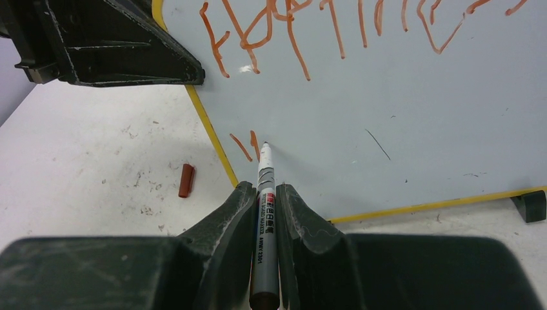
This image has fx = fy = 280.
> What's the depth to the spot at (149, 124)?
approximately 42.3 cm
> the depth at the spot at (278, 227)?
approximately 10.6 cm
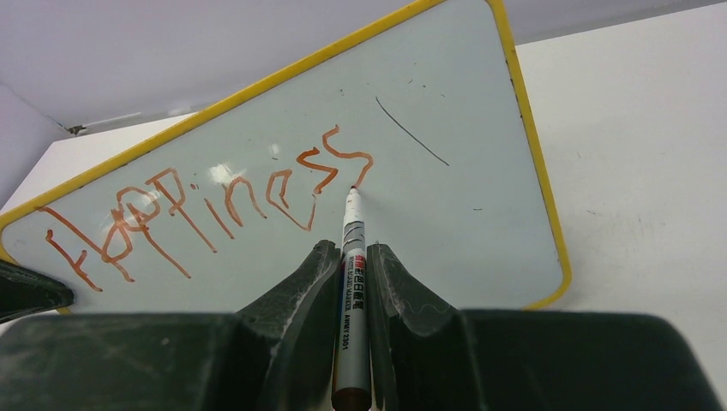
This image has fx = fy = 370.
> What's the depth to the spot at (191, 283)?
approximately 22.5 cm
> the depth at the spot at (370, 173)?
approximately 20.5 cm
